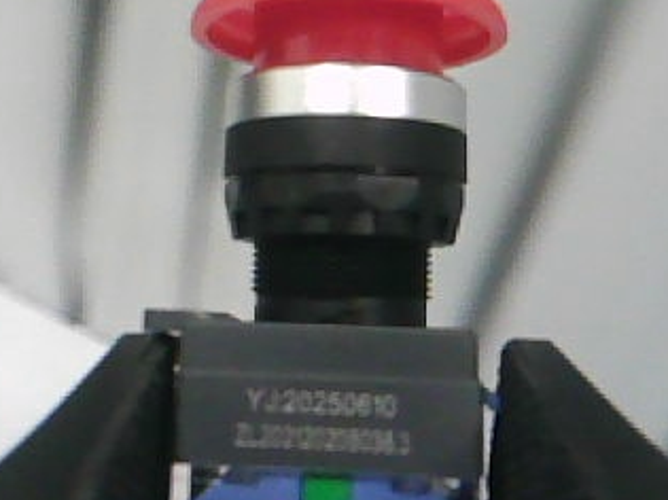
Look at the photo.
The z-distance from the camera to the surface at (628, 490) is 9.1 cm.
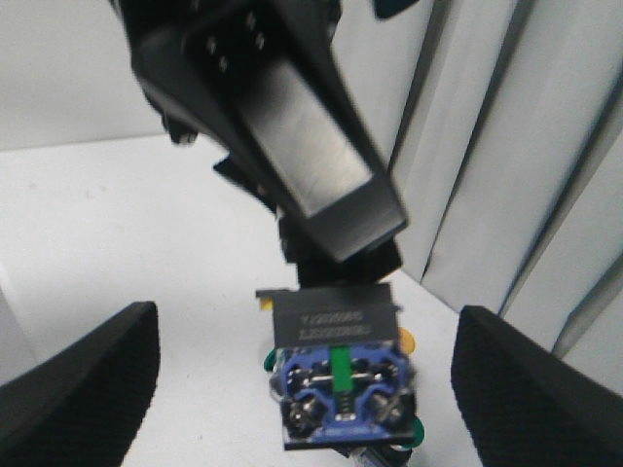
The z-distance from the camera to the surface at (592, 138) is 49.9 cm.
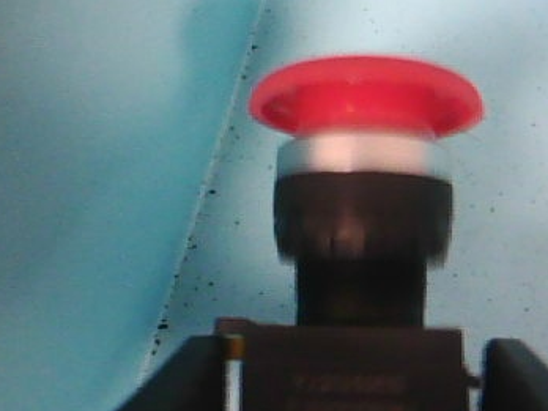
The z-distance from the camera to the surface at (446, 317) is 18.3 cm.
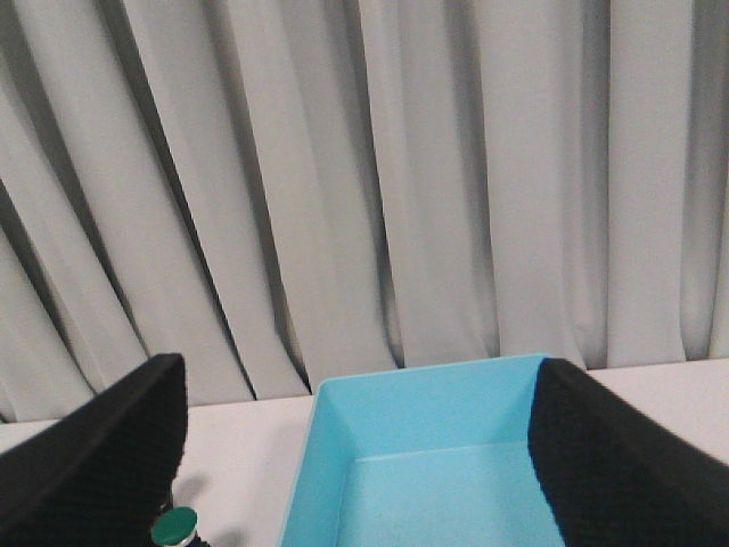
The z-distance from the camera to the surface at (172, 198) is 63.9 cm.
